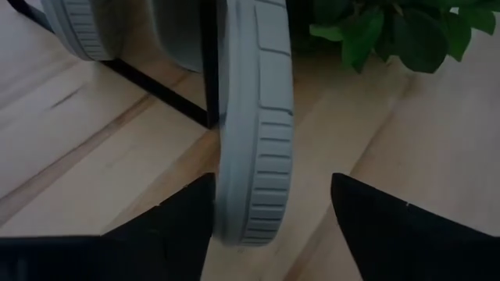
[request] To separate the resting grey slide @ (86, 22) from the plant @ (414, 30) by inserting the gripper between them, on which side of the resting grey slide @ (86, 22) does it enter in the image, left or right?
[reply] right
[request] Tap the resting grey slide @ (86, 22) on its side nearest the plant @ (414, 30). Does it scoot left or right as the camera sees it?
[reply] left
